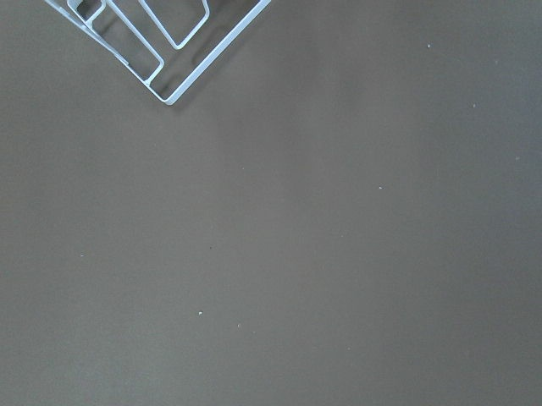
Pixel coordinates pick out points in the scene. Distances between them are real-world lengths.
How much distance lies between the spot at pixel <61, 215> and the spot at pixel <32, 390>, point to point?
Answer: Around 175 mm.
What's the 3D distance the spot at pixel <198, 286> to the spot at pixel <540, 72>?
Answer: Around 360 mm.
Determine the distance from the spot at pixel <312, 338> to the spot at pixel <98, 206>.
Answer: Around 235 mm.
